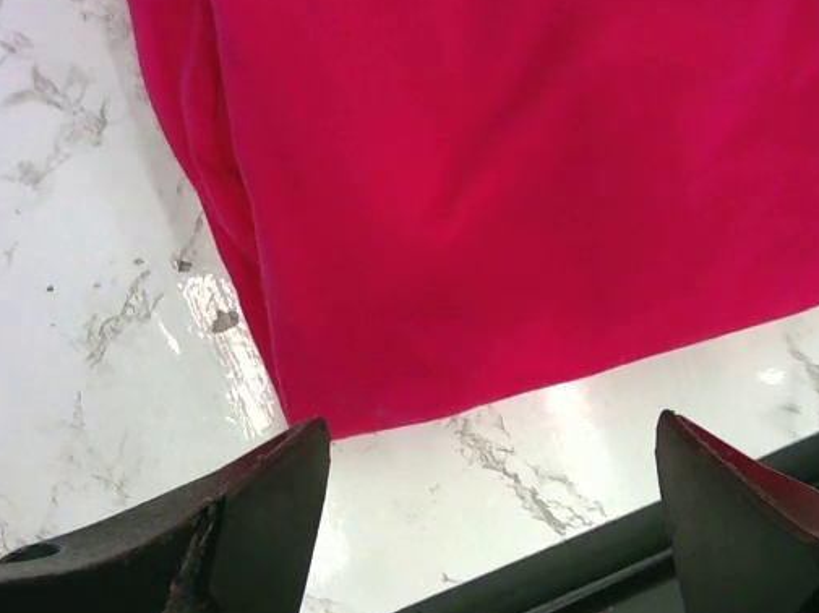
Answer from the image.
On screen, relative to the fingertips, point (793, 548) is lower.
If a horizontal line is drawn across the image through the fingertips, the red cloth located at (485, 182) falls above it.
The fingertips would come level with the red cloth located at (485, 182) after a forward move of 11 centimeters.
